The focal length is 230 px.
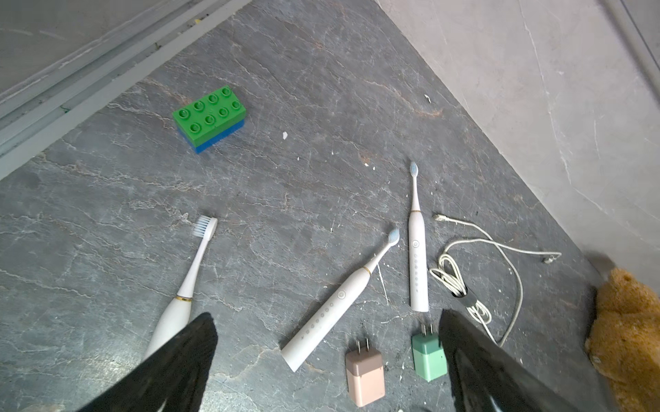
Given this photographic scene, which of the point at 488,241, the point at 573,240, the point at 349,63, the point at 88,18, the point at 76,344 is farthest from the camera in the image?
the point at 573,240

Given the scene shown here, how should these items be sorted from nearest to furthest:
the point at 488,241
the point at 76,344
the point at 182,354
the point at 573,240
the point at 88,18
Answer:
the point at 182,354, the point at 76,344, the point at 88,18, the point at 488,241, the point at 573,240

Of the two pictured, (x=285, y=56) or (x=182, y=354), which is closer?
(x=182, y=354)

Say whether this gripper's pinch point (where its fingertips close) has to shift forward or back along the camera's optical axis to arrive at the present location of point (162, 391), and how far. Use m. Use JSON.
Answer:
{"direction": "back", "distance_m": 0.038}

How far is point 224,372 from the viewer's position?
23.6cm

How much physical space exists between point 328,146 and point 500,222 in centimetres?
39.6

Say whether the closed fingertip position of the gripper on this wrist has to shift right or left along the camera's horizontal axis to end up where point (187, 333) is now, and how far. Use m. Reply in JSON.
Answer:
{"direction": "left", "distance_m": 0.047}

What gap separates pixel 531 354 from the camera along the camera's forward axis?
43.9 cm

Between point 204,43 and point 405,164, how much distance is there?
0.330m

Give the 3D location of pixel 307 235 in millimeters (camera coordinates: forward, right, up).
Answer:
(298, -28, -47)

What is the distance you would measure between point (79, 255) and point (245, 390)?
0.199m

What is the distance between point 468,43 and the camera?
1.420 ft

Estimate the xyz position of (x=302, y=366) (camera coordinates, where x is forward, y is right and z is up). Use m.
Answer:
(0.268, -0.031, -0.185)

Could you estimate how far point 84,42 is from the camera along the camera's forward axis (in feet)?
0.851

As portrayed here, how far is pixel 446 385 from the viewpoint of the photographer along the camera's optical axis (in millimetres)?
346

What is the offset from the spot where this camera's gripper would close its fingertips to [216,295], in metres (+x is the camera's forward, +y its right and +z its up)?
(0.150, -0.120, -0.048)

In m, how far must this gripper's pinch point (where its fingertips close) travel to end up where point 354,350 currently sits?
0.245

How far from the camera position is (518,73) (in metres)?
0.425

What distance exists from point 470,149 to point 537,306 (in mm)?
333

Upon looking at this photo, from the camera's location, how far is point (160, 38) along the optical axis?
28.2 centimetres

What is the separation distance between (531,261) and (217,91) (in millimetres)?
650

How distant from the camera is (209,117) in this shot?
23.7cm

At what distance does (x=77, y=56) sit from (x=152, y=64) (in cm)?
7.7

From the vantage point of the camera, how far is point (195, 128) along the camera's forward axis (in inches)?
9.11

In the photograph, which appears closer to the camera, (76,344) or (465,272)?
(76,344)

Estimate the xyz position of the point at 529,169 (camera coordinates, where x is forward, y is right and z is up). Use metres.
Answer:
(0.533, 0.464, 0.060)

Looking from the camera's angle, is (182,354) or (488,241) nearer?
(182,354)
